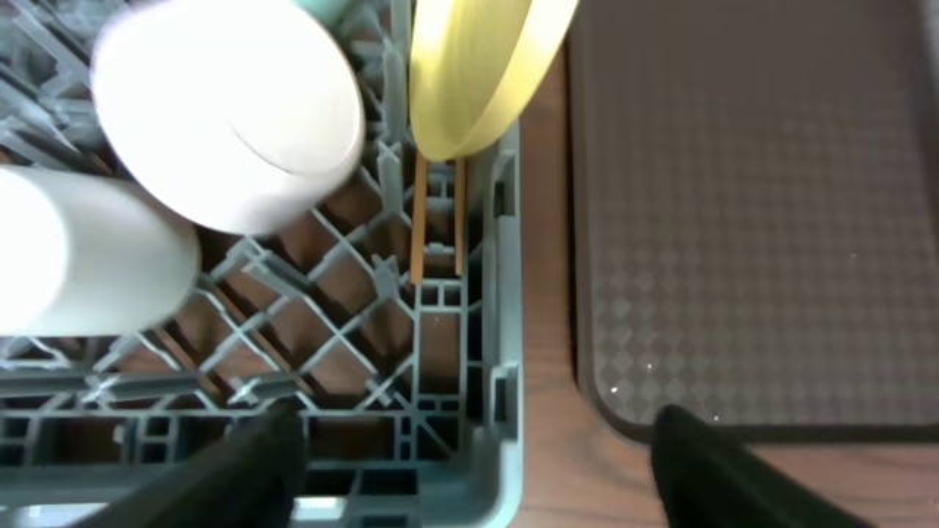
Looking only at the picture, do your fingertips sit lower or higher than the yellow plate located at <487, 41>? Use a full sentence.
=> In the picture, the fingertips appear lower than the yellow plate located at <487, 41>.
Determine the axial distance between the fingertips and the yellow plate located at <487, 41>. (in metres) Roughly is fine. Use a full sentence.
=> Projected onto the approach axis, the distance from the fingertips to the yellow plate located at <487, 41> comes to 0.21 m.
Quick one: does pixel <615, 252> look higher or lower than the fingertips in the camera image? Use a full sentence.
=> In the camera image, pixel <615, 252> appears higher than the fingertips.
